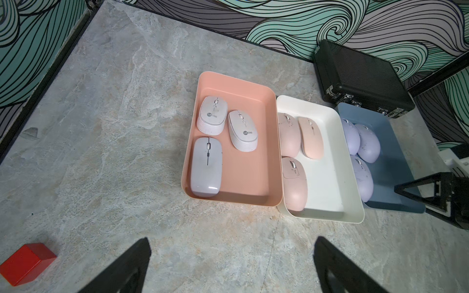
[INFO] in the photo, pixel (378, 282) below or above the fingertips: below
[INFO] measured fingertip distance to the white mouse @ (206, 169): 20.7 centimeters
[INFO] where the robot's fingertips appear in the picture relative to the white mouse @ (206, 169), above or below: below
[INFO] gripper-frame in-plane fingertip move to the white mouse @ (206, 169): left by 4.6 centimeters, then down by 7.6 centimeters
